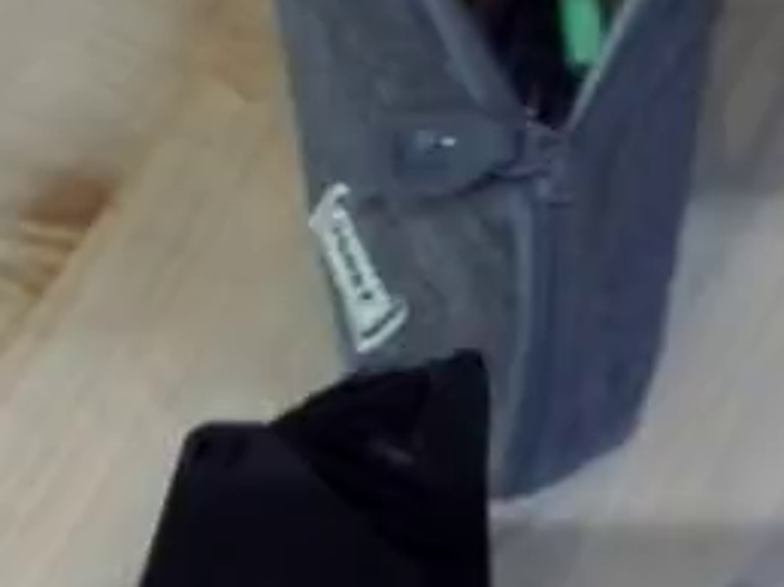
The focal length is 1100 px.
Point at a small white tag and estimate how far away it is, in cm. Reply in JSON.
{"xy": [370, 307], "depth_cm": 25.8}
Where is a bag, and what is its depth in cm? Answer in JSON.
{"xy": [491, 210], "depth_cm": 22.0}
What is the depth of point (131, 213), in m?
0.309
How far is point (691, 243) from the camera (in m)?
0.313
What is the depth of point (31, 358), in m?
0.297
